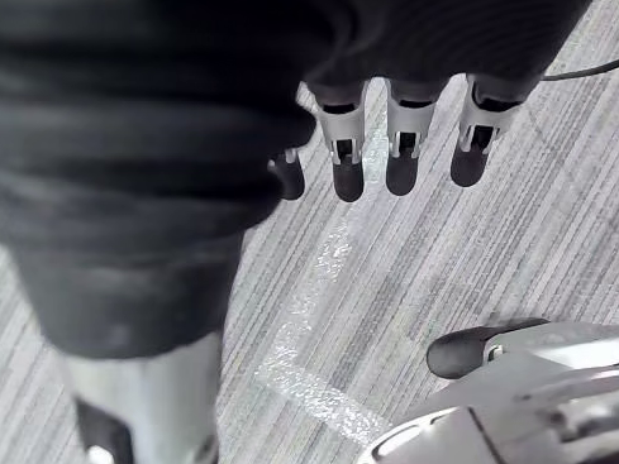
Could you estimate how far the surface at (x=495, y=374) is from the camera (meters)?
0.208 m
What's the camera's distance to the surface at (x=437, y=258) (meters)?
0.562 m
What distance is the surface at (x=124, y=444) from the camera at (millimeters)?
66 mm
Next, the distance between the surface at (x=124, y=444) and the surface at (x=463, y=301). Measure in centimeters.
54.3 cm
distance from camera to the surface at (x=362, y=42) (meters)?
0.071 m
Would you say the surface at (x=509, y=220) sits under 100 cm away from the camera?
yep
